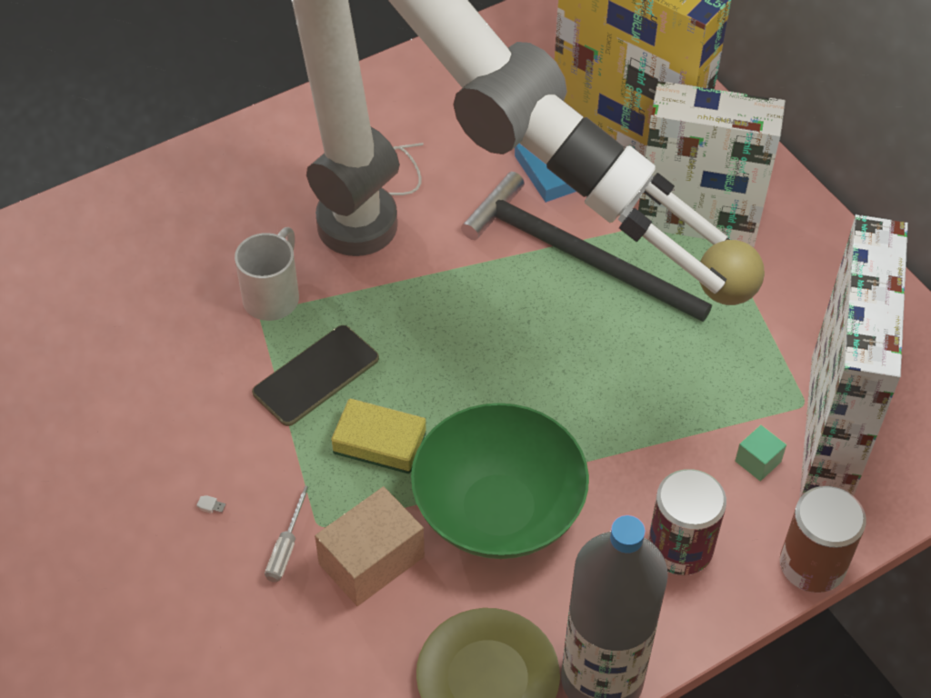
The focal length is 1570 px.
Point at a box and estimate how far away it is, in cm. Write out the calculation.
Pixel: (370, 545)
Edge pixels: (329, 575), (410, 515)
Size in pixels = √((410 - 329)² + (575 - 515)²) = 101 px
True size ≈ 11.0 cm
Distance from the camera = focal length · true size / size in pixels = 1570 · 11.0 / 101 = 171.0 cm
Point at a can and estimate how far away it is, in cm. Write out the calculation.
Pixel: (687, 520)
Edge pixels: (652, 513), (719, 530)
Size in pixels = √((719 - 652)² + (530 - 513)²) = 69 px
True size ≈ 7.2 cm
Distance from the camera = focal length · true size / size in pixels = 1570 · 7.2 / 69 = 163.8 cm
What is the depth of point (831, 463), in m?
1.721
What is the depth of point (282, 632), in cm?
169.4
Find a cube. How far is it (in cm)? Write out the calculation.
Pixel: (760, 453)
Edge pixels: (746, 470), (774, 435)
Size in pixels = √((774 - 746)² + (470 - 435)²) = 45 px
True size ≈ 5.1 cm
Distance from the camera = focal length · true size / size in pixels = 1570 · 5.1 / 45 = 177.9 cm
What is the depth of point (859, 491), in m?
1.803
